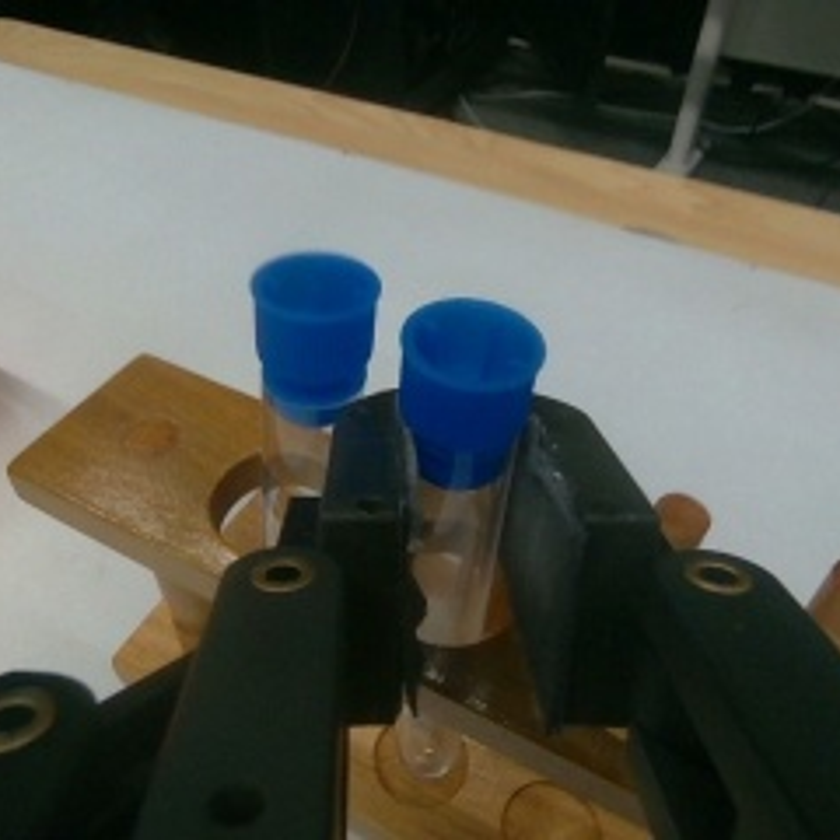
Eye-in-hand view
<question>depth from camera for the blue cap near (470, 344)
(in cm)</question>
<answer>7.4 centimeters</answer>
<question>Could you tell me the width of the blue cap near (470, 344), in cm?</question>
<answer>1.2 centimeters</answer>
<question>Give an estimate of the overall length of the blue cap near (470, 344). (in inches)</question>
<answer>0.7 inches</answer>
